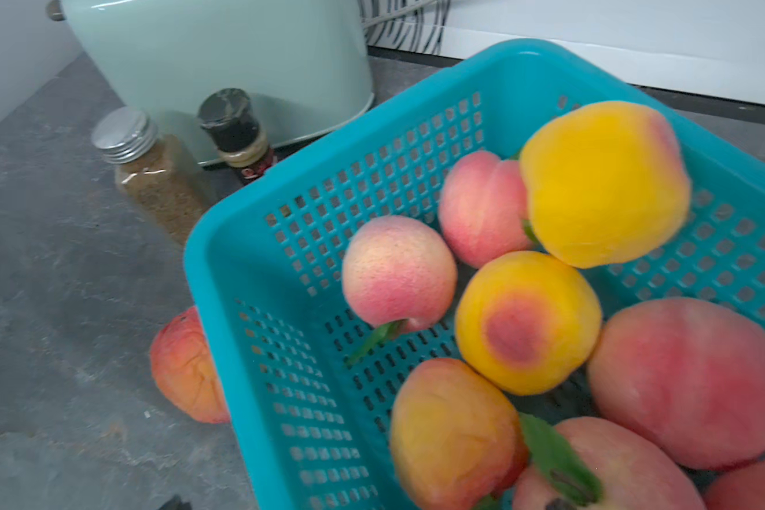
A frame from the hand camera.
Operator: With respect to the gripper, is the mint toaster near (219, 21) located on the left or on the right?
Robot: Going by the photo, left.
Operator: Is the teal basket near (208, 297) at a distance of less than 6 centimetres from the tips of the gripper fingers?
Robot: no
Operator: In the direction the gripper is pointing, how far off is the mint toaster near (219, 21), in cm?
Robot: About 27.1 centimetres.
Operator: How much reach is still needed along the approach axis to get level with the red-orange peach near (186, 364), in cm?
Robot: 11.6 centimetres in the pointing direction.
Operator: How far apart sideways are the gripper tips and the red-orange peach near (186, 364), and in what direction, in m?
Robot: 0.109 metres to the left to line up with the red-orange peach near (186, 364).
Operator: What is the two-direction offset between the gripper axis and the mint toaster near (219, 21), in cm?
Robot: To line the gripper up with the mint toaster near (219, 21) in its own frame, it should move 11.4 centimetres to the left and 10.6 centimetres up.
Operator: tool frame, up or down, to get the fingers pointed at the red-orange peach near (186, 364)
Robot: In the gripper's frame, pointing straight at the red-orange peach near (186, 364) requires the gripper to move down.
